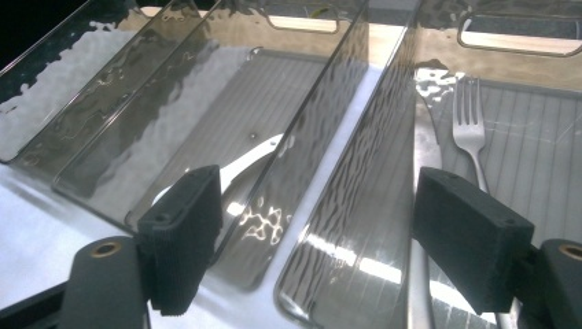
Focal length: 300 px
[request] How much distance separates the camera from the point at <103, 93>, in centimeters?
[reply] ~29 centimeters
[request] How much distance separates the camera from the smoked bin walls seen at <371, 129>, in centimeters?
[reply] ~21 centimeters
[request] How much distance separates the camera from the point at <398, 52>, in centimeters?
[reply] ~22 centimeters
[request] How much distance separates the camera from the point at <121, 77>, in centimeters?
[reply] ~30 centimeters
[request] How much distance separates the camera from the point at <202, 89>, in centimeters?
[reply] ~32 centimeters
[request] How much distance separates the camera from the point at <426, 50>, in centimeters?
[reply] ~28 centimeters
